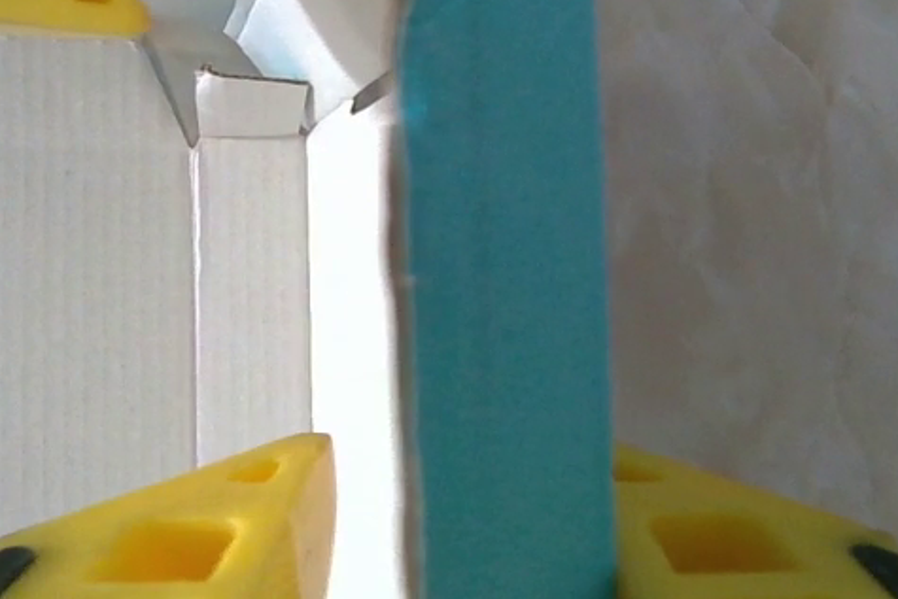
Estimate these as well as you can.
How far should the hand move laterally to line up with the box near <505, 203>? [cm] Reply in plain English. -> For the box near <505, 203>: 0.5 centimeters right.
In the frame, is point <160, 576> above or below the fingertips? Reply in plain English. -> Point <160, 576> appears below the fingertips in the frame.
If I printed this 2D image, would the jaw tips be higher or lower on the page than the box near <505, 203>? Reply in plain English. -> The jaw tips are lower in the 2D image.
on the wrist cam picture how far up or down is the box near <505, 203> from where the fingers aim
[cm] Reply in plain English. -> Nudge it 4.6 centimeters up.
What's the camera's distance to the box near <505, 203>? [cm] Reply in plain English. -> 5.9 centimeters, roughly.
